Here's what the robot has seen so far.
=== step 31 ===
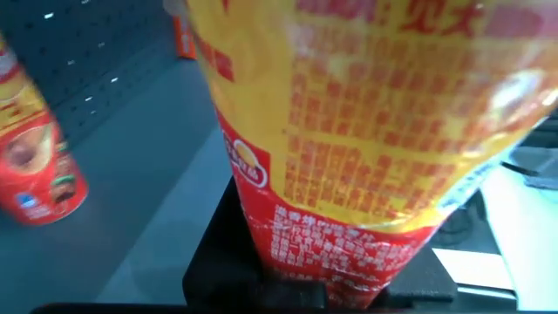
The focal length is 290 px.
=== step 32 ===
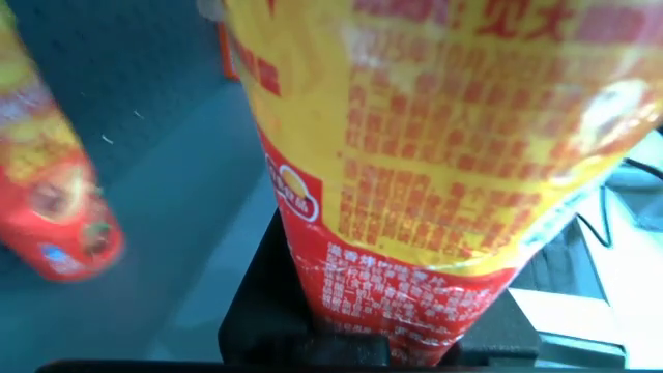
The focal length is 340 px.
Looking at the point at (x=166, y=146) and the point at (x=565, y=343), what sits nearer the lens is the point at (x=565, y=343).
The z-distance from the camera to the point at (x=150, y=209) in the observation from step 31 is 32 cm.
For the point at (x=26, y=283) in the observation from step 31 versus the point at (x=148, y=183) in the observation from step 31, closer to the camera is the point at (x=26, y=283) in the observation from step 31.
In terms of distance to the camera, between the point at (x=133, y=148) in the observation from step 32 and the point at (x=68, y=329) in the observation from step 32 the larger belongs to the point at (x=133, y=148) in the observation from step 32.
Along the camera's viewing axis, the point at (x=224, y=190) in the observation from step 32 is 39 cm out.
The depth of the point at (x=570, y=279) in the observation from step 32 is 41 cm.
